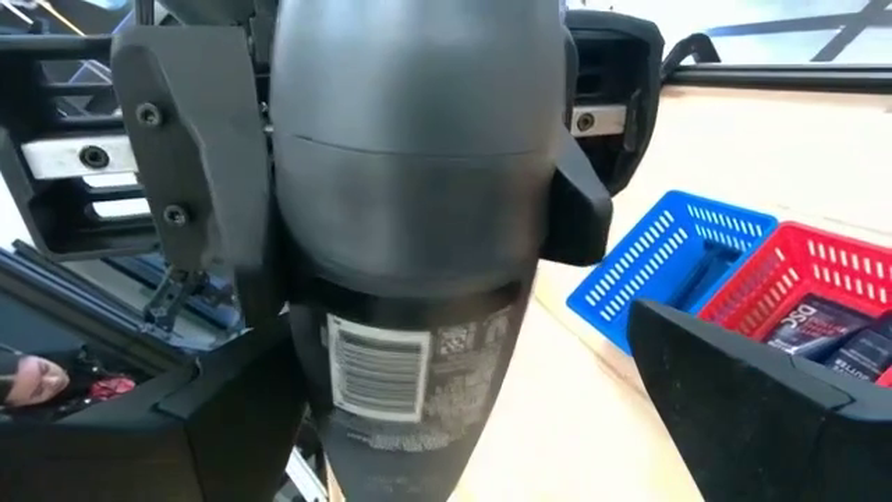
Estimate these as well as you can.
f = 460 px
how much to nudge the hand left or right for the tube at <411, 209>
In centimeters, please.
=> left by 1.5
Which one, up or down in the camera frame, makes the tool point straight at the tube at <411, 209>?
=> up
